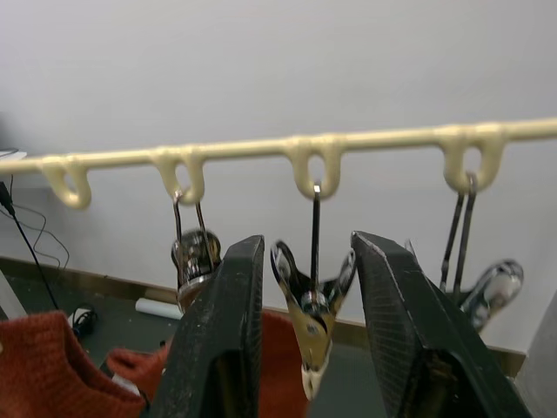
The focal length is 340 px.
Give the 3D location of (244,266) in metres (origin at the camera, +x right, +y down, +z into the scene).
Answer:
(-0.008, 0.014, 0.078)

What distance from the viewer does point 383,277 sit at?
79mm

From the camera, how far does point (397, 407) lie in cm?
6.9

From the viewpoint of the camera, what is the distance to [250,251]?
3.41 inches

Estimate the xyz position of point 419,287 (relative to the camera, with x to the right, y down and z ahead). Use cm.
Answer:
(3.0, 1.7, 7.1)

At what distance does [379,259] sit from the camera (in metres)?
0.083

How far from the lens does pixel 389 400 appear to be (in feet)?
0.240

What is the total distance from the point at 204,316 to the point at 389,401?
0.045m

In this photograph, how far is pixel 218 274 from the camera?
3.10 inches

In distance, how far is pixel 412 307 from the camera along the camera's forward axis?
6.6 centimetres

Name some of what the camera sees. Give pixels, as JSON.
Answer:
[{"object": "empty metal clip", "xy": [312, 326]}]

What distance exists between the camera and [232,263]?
8.1 cm
